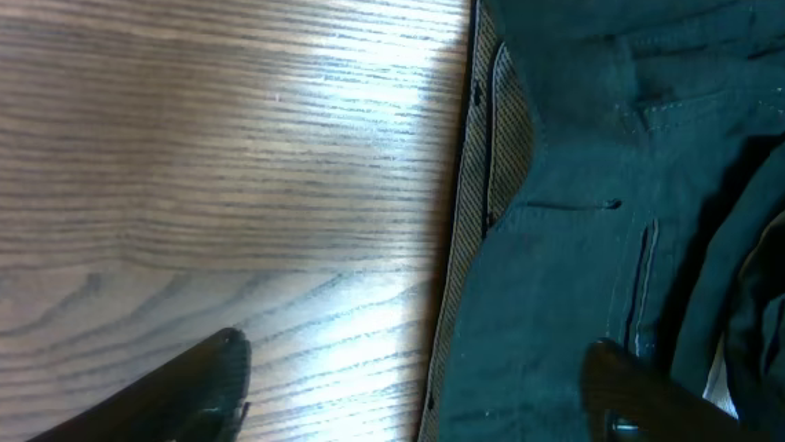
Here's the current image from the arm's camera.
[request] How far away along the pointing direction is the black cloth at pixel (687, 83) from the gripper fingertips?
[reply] 9.3 centimeters
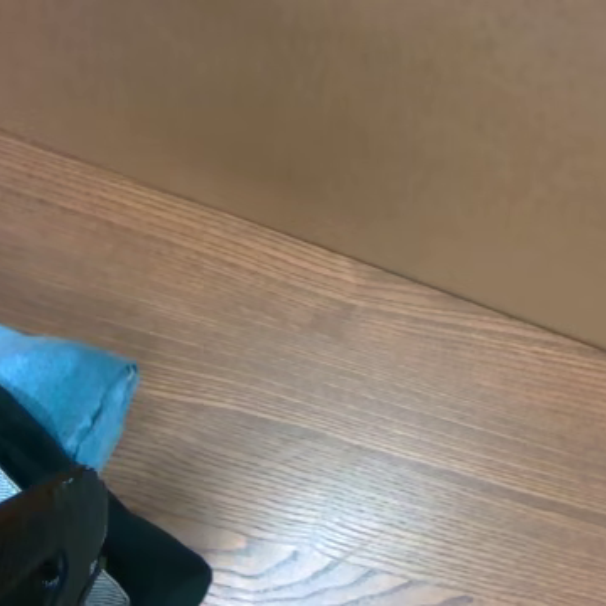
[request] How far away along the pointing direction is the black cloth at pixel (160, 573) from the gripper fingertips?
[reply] 14.8 centimeters
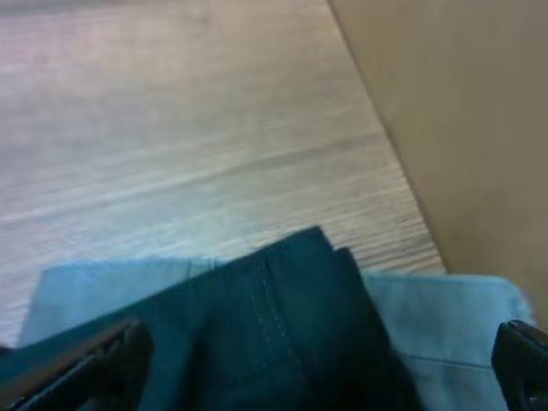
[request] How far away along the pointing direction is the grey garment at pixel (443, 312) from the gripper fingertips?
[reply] 5.3 centimeters
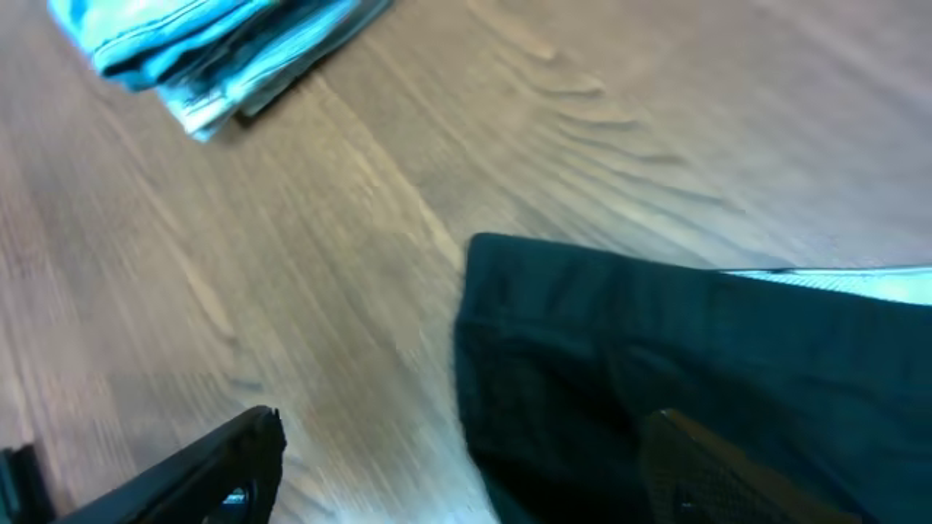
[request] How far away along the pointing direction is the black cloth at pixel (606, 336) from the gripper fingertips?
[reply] 13.0 centimeters
